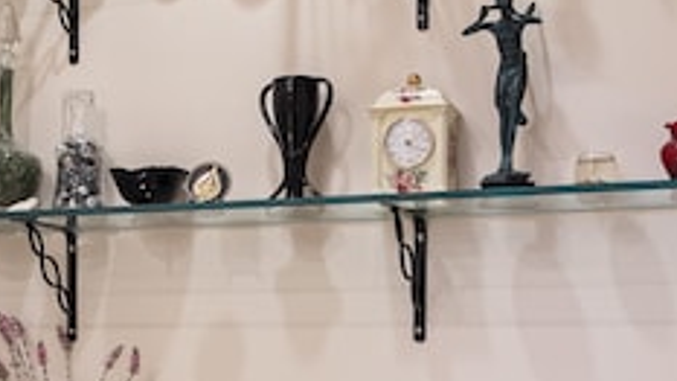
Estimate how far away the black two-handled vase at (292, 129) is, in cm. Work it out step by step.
Edges: (296, 74), (296, 200)
Physical size ≈ 22.9 cm
Size in the image = 200 - 74 = 126 px
Focal length ≈ 1330 px
Depth = focal length * physical size / size in the image = 1330 * 22.9 / 126 = 241.7 cm
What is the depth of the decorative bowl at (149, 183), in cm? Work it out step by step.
Edges: (110, 175), (189, 172)
Physical size ≈ 15.0 cm
Size in the image = sqrt((189 - 110)^2 + (175 - 172)^2) = 79 px
Depth = focal length * physical size / size in the image = 1330 * 15.0 / 79 = 252.5 cm
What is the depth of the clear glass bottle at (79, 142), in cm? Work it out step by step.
Edges: (84, 90), (77, 207)
Physical size ≈ 22.9 cm
Size in the image = sqrt((84 - 77)^2 + (207 - 90)^2) = 117 px
Depth = focal length * physical size / size in the image = 1330 * 22.9 / 117 = 260.3 cm
